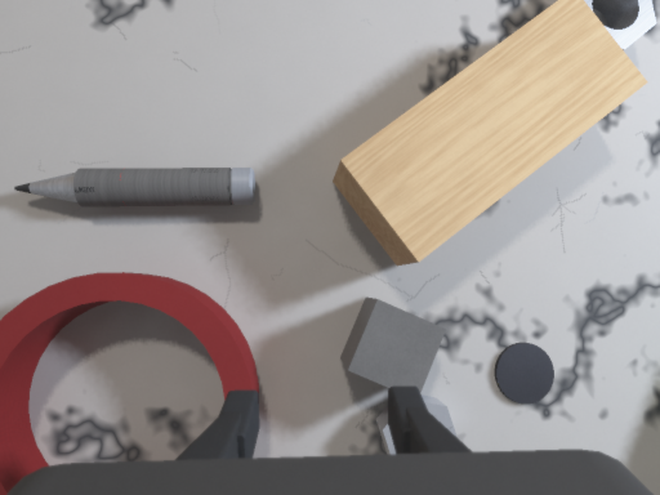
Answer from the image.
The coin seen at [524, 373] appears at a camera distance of 184 mm.
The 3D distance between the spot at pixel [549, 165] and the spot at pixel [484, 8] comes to 74 mm.
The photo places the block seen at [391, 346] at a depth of 156 mm.
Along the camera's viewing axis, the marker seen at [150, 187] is 166 mm out.
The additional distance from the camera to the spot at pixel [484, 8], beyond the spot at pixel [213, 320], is 43 mm.
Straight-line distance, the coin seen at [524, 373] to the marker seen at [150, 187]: 163 mm.
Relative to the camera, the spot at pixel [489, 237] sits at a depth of 189 mm.
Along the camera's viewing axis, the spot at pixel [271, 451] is 175 mm out.
